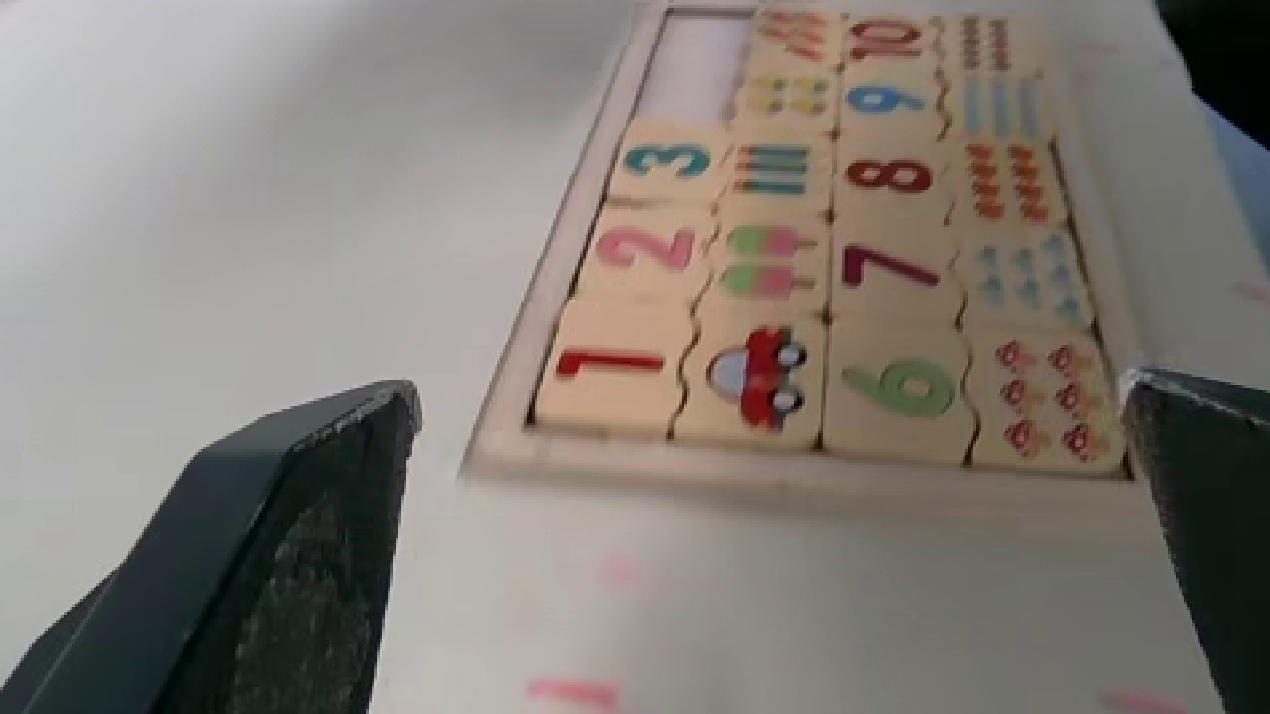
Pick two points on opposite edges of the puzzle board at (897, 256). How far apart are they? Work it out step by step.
True span ≈ 13.2 cm
Endpoints: (550, 233), (1119, 272)
Span in the image = √((1119 − 550)² + (272 − 233)²) = 570 px
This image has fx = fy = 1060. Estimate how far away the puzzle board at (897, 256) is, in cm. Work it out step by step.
Depth = focal length × true span / span in the image = 1060 × 13.2 / 570 = 24.5 cm
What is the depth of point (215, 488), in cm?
7.0
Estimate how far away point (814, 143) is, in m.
0.276
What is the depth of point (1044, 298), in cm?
23.0
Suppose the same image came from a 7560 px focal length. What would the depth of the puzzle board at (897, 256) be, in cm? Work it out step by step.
Depth = focal length × true span / span in the image = 7560 × 13.2 / 570 = 175.1 cm
